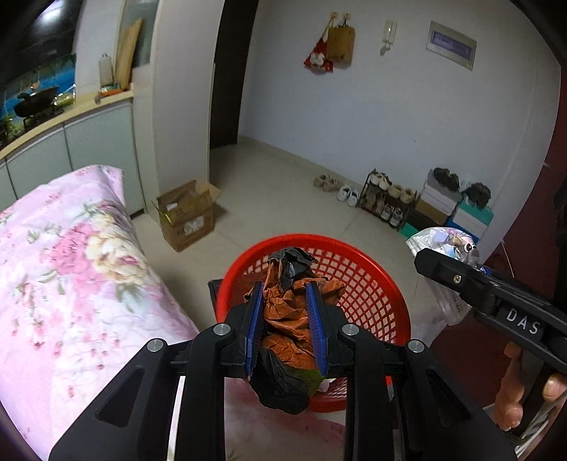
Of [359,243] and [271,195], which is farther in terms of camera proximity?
[271,195]

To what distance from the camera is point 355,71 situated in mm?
1281

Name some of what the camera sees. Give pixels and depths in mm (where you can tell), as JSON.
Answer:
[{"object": "pack", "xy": [443, 241], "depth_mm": 124}, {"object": "red mesh basket", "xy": [358, 280]}, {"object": "cardboard box", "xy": [186, 215], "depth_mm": 970}, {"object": "pink floral cloth", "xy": [71, 266]}]

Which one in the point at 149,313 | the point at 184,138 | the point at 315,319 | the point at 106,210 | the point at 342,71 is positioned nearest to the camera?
the point at 315,319

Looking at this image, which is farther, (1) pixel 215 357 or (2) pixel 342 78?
(2) pixel 342 78

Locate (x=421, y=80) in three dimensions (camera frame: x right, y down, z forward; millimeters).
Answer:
(999, -1116, 1031)

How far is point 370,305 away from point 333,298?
169 millimetres

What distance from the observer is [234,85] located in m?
1.803

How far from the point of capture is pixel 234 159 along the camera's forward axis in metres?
1.942

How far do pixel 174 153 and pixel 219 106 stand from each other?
130.4cm

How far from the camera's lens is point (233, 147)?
217.2cm

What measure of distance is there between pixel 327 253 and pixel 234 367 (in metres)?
0.235

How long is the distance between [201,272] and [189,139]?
0.646 m

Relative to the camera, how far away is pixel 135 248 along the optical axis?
0.207 m

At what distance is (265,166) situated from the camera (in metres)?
1.921

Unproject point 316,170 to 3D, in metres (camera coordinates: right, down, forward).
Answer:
(0.315, -0.606, 1.964)

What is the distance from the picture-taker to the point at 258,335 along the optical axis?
82mm

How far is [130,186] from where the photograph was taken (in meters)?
1.011
